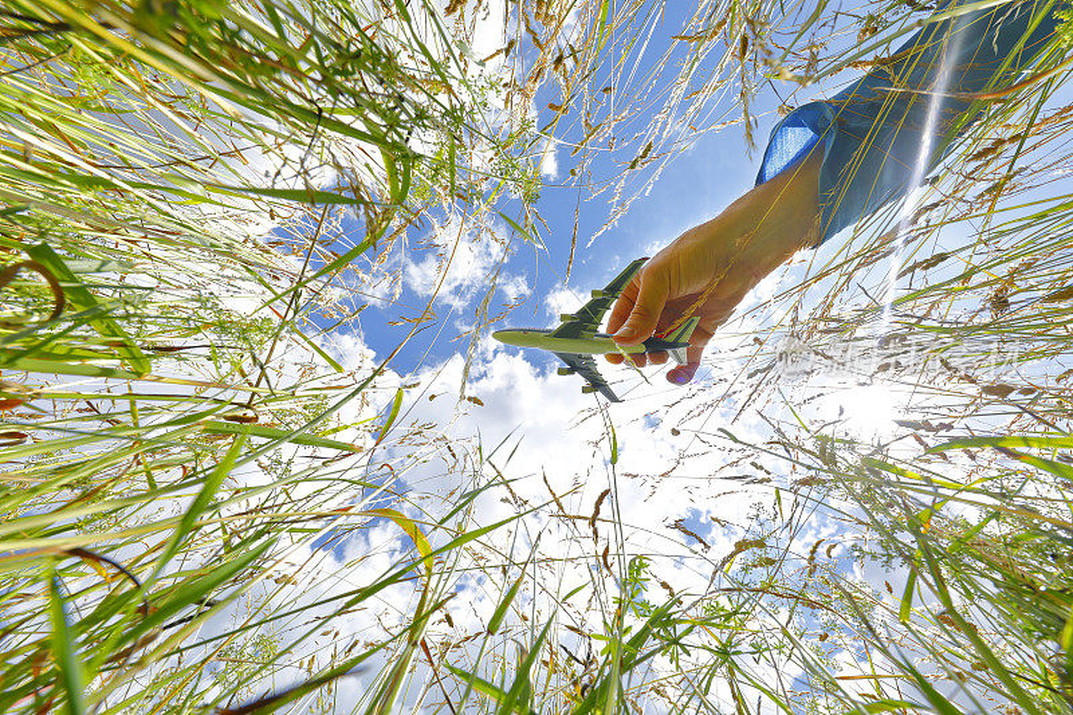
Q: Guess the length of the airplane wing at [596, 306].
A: 8 centimeters.
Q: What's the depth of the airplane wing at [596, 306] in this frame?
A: 34 centimeters.
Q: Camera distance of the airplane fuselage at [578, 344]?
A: 33 centimeters.
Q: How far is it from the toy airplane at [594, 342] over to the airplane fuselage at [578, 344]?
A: 1 centimeter.
